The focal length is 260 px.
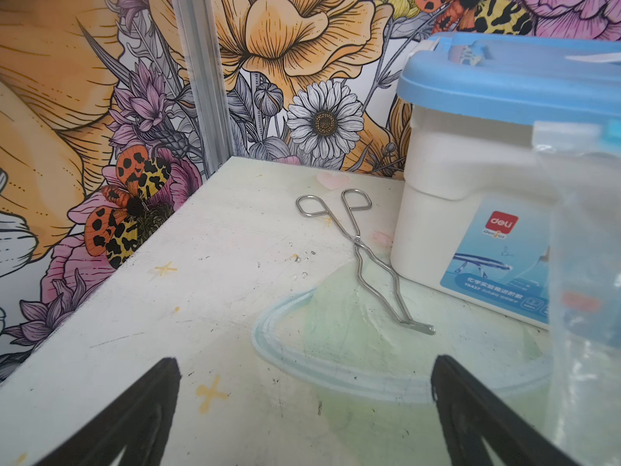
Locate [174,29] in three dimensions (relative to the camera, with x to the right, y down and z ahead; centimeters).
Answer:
(-17.2, -24.0, 32.1)

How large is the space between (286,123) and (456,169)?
0.325 metres

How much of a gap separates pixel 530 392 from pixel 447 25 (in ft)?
1.215

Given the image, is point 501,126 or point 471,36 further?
point 471,36

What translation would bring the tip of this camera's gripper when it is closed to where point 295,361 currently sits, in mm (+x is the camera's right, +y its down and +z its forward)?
(-11, 47, 113)

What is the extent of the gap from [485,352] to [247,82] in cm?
43.7

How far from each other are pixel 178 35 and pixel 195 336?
1.124ft

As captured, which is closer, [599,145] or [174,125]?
[599,145]

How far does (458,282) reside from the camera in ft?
0.748

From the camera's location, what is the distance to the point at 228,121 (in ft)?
1.434

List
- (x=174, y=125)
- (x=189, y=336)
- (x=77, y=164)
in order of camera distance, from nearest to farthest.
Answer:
(x=189, y=336) → (x=77, y=164) → (x=174, y=125)

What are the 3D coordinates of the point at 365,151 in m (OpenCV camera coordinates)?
(0.092, -0.129, 0.437)

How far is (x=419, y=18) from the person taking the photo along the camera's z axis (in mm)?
318

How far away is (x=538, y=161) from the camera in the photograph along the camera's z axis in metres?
0.141

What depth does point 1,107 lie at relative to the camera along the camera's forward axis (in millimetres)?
186

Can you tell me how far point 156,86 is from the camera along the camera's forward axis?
0.316 metres

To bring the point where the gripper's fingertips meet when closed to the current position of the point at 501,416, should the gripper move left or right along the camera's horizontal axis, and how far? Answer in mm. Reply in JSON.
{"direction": "right", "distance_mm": 49}

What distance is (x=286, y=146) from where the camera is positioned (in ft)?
1.511

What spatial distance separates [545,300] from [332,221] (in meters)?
0.215

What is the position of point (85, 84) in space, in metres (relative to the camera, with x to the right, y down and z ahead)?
(-0.211, -0.130, 0.240)

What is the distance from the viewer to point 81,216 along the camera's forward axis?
26.3 centimetres

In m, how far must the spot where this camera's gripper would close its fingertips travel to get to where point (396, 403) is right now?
0.131

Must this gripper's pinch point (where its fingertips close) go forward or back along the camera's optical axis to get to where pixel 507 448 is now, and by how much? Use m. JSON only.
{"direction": "back", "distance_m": 0.032}

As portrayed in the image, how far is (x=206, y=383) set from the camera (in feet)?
0.649

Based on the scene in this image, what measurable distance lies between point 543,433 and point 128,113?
0.454 meters

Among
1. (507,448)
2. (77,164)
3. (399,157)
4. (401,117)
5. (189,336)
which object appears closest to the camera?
(507,448)

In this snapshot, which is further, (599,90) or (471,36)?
(471,36)
